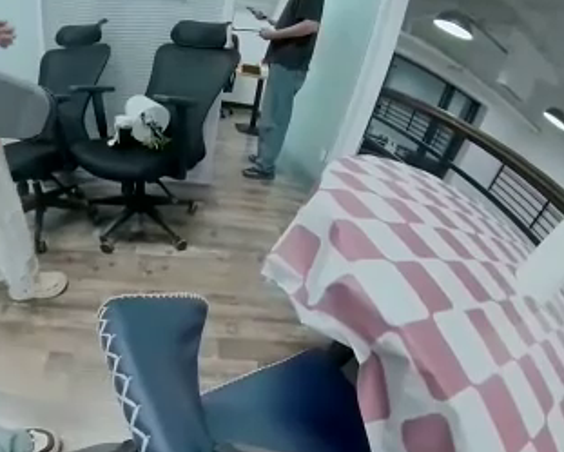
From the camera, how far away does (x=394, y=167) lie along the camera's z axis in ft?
2.67

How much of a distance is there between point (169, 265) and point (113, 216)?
551 millimetres

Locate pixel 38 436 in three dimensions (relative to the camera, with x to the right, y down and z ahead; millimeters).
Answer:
(-658, 580, 407)

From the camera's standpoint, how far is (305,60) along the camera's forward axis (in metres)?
2.02

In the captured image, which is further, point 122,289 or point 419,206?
point 122,289

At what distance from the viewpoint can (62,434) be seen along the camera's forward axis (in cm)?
48.4

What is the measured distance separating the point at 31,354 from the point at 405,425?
1.14 meters

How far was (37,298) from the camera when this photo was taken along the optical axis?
834mm

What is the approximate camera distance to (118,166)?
3.497 feet

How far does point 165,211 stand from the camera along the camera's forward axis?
1.65 metres

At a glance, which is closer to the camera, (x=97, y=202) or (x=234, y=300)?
(x=234, y=300)

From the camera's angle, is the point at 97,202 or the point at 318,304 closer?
the point at 318,304

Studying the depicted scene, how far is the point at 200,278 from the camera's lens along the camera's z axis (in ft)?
4.17

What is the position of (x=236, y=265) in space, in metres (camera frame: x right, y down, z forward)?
(-0.231, 0.205, 1.434)

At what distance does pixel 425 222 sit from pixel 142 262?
1.19m

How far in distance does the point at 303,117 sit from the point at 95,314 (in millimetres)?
2289

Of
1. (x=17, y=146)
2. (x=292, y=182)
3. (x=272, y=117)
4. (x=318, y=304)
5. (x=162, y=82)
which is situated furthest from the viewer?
(x=292, y=182)

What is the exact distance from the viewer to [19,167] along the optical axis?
0.87 metres

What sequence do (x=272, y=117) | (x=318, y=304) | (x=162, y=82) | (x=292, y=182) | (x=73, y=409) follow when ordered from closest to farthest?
(x=318, y=304) → (x=73, y=409) → (x=162, y=82) → (x=272, y=117) → (x=292, y=182)

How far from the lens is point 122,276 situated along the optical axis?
3.651ft

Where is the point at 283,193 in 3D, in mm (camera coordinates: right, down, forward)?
(18, -266, 2363)

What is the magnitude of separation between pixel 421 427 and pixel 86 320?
1129 millimetres

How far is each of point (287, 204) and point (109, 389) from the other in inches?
70.64
